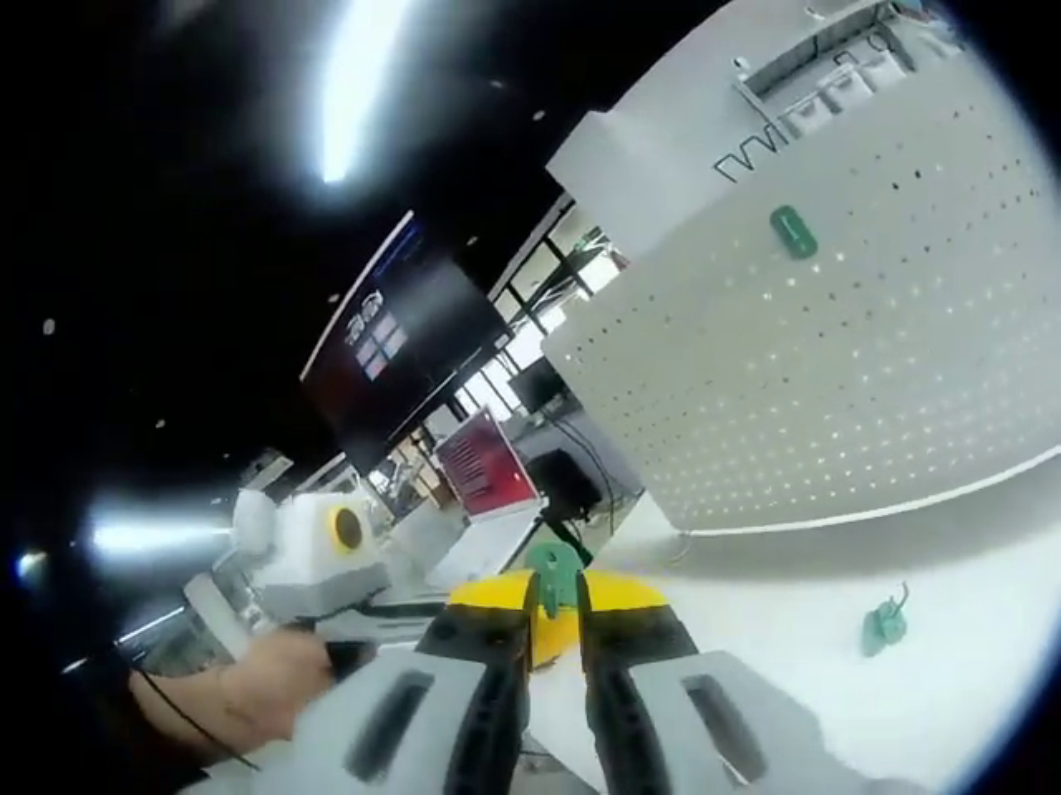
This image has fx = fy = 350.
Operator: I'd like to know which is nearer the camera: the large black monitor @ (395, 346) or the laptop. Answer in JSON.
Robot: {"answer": "large black monitor"}
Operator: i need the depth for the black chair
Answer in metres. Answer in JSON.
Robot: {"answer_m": 2.715}
